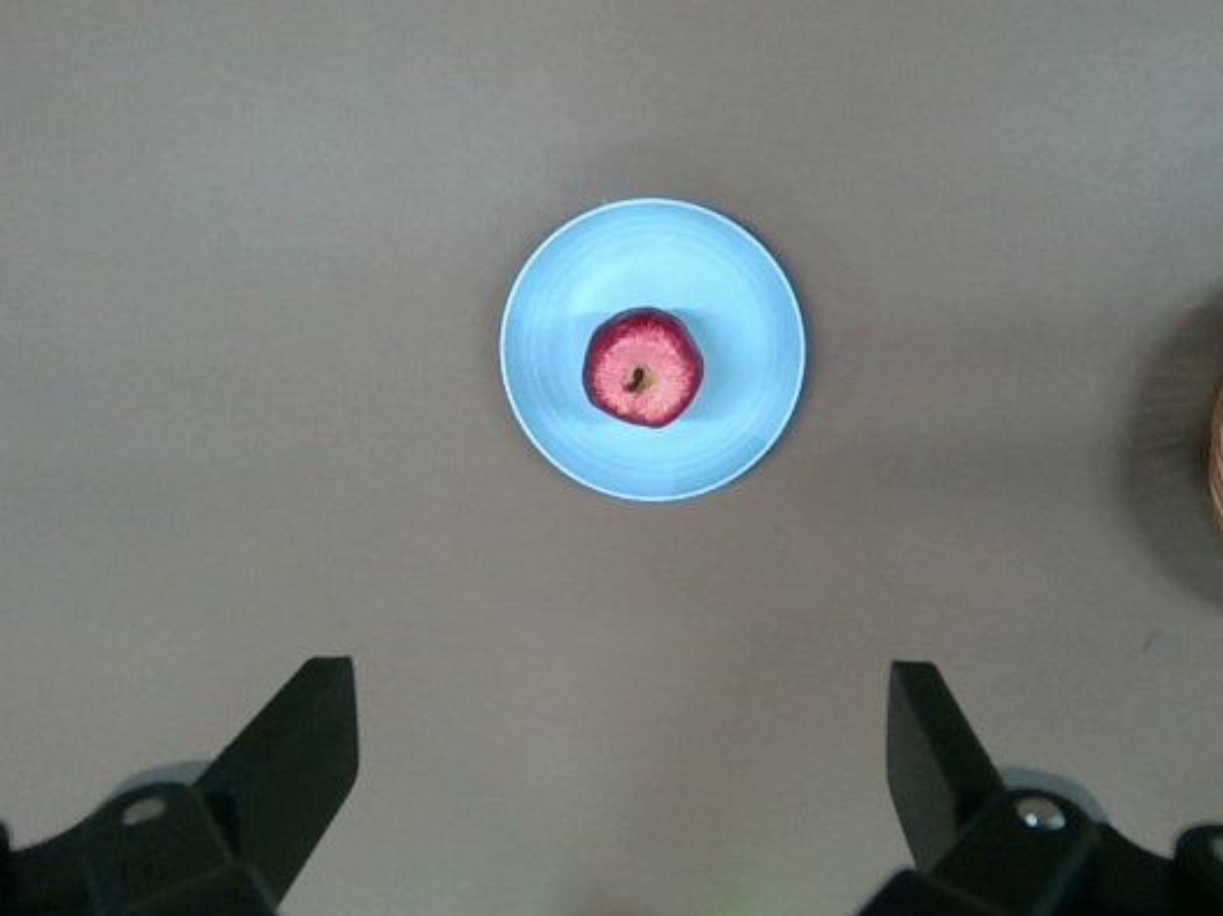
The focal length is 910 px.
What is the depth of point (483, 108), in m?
0.590
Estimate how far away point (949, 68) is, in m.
0.576
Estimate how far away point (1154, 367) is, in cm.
60.3
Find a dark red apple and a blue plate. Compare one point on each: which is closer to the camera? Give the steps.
Dark red apple: pixel (641, 364), depth ≈ 53.0 cm
Blue plate: pixel (674, 257), depth ≈ 59.4 cm
Comparison: 53.0 < 59.4
Answer: dark red apple
